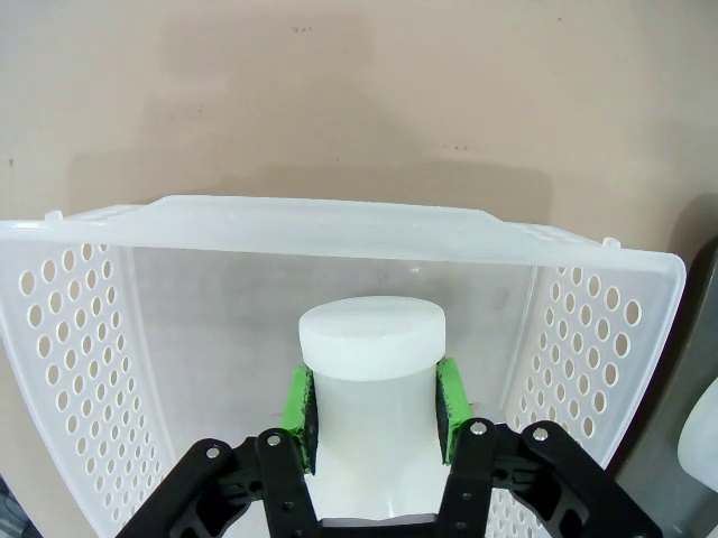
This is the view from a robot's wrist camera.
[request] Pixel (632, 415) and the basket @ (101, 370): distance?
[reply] Roughly 20.3 centimetres.
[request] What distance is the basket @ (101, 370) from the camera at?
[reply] The camera is 14.4 centimetres from the basket @ (101, 370).
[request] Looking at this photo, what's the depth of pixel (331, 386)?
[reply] Looks like 12.8 centimetres.
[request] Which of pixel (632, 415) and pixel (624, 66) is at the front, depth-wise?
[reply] Going with pixel (632, 415).
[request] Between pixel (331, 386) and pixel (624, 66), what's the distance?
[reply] About 17.9 centimetres apart.
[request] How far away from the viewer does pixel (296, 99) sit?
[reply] It's about 14.1 centimetres away.
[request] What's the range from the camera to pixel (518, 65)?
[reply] Approximately 13.7 centimetres.
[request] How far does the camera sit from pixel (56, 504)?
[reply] It's about 23.1 centimetres away.
